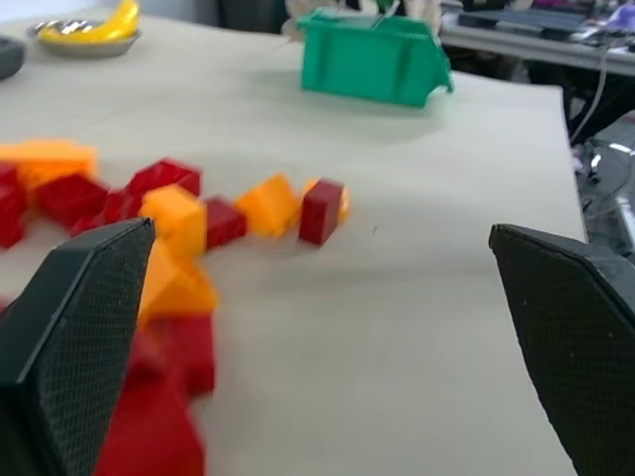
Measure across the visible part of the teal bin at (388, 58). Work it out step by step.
True size ≈ 16.3 cm
Edges: (305, 45), (449, 68)
Size in pixels = √((449 − 305)² + (68 − 45)²) = 146 px
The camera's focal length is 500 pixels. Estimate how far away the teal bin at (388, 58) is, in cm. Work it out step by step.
Distance = focal length × true size ÷ size in pixels = 500 × 16.3 ÷ 146 = 55.8 cm
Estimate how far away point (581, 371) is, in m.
0.072
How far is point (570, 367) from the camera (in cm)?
7.4
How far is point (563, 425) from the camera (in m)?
0.076
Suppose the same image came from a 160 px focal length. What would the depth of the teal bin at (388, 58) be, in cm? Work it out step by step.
Distance = focal length × true size ÷ size in pixels = 160 × 16.3 ÷ 146 = 17.9 cm
